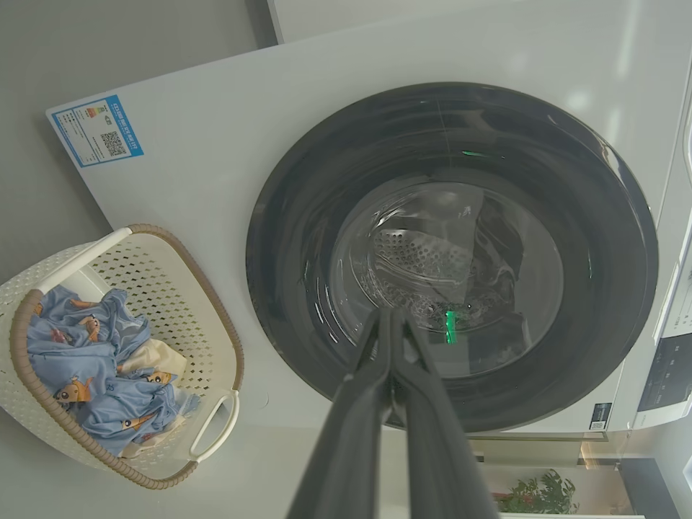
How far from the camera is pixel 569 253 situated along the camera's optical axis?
1.188 feet

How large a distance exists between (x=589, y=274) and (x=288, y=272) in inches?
13.38

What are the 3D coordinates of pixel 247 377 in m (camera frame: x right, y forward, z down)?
(-0.161, 0.601, 0.196)

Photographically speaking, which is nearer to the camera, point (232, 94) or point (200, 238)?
point (232, 94)

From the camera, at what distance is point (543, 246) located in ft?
1.254

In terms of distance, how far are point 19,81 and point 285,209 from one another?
0.349 m

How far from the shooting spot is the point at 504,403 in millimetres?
467

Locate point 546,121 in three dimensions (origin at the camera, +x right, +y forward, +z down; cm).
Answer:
(17.6, 30.1, -12.2)

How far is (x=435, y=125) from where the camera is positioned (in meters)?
0.326

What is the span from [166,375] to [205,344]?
7.3cm

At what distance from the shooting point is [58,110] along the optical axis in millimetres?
430

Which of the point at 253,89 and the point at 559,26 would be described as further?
the point at 253,89

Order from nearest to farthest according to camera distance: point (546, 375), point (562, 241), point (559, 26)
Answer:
point (559, 26) < point (562, 241) < point (546, 375)

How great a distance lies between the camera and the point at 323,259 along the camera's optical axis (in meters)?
0.445

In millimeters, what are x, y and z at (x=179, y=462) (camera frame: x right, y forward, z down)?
(-205, 446, 251)

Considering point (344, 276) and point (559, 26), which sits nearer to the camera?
point (559, 26)

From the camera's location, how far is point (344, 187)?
38.5 cm

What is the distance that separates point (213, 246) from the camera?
18.64 inches

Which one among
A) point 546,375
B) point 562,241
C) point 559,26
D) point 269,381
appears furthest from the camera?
point 269,381

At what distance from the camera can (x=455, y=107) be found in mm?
314

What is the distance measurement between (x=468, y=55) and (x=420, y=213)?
172 mm

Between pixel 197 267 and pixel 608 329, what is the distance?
0.506 meters

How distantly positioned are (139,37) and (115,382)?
1.716 ft
